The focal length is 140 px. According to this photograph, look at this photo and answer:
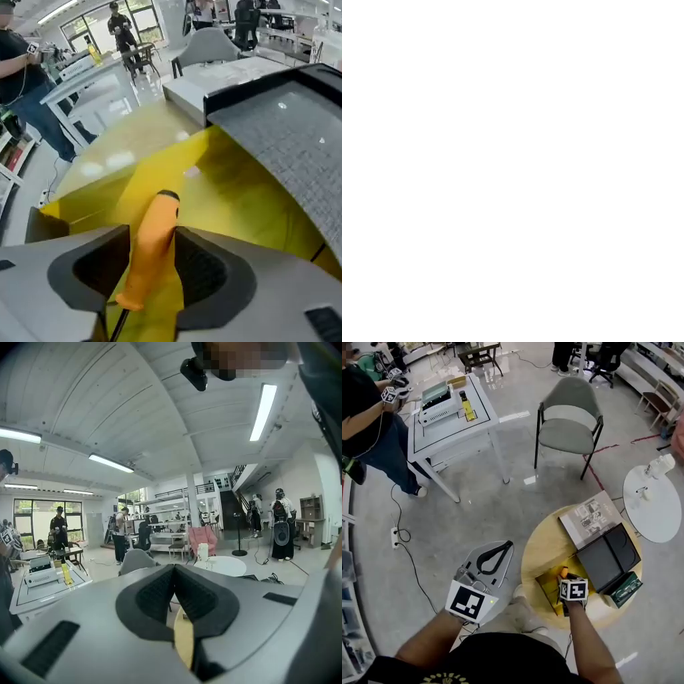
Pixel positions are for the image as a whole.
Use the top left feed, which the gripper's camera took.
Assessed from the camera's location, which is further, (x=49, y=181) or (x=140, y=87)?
(x=140, y=87)

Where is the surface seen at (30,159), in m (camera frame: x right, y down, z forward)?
(-2.573, -0.166, 1.786)

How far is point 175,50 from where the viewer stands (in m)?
3.84

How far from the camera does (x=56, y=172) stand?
1469mm

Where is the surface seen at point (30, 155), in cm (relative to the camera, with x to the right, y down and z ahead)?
(-274.8, -26.7, 187.8)

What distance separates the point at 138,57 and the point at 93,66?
2304mm

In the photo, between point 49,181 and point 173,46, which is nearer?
point 49,181

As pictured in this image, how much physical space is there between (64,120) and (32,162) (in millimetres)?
1988

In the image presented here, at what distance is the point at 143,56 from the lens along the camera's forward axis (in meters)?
2.39

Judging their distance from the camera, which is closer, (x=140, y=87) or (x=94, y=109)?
(x=94, y=109)

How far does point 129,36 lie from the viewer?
5.968 feet

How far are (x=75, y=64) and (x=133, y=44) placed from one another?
6.969 ft

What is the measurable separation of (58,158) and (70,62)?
1.47 meters

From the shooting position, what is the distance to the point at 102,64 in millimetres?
621

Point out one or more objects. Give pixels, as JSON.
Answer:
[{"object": "screwdriver", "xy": [151, 233]}]

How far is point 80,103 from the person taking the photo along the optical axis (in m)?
0.85

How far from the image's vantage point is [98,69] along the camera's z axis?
23.51 inches

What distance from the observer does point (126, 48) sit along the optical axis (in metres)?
1.99
